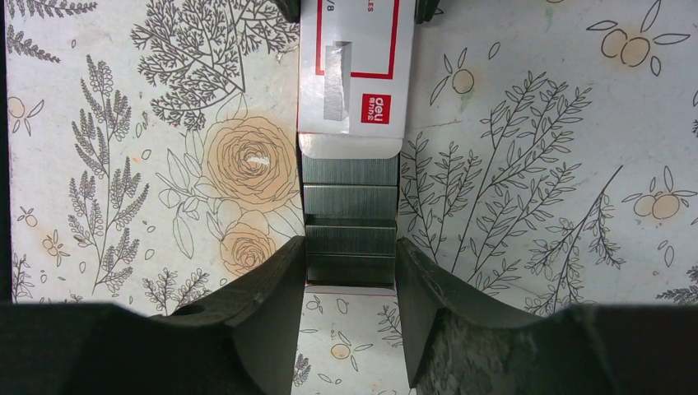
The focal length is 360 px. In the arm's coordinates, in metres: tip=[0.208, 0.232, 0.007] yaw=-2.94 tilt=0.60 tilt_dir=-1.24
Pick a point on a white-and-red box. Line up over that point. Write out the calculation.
White-and-red box: at (357, 32)
Where the gripper would land: (350, 245)
Offset right in the image ≈ 0.004 m
Offset up in the image ≈ 0.080 m
Image right, in the arm's axes = (cos(yaw), sin(yaw)) = (cos(-2.94), sin(-2.94)) = (-0.980, -0.200)
Image up, in the arm's axes = (-sin(yaw), cos(yaw)) = (0.200, -0.980)
Move = offset right × image right + offset up × image up = 0.004 × (-0.980, -0.200) + 0.080 × (0.200, -0.980) = (0.012, -0.079) m
Target = tip + move = (0.208, 0.232) + (0.012, -0.079) = (0.220, 0.153) m
Length of the move = √(0.012² + (-0.079)²) = 0.080 m
Lined up to begin with (within 0.02 m)? 0.080 ≥ 0.02, so no
